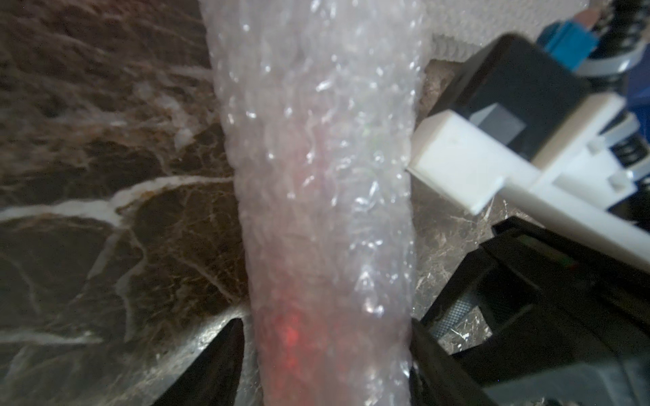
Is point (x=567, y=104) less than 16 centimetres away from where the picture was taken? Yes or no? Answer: Yes.
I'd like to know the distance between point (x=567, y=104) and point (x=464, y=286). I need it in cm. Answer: It's about 8.3 centimetres.
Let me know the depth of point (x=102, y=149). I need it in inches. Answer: About 3.2 inches from the camera.
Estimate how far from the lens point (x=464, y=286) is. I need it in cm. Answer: The depth is 11.4 centimetres.
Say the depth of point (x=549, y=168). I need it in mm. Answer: 65 millimetres or so.
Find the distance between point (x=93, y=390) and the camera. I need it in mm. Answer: Around 88 millimetres.
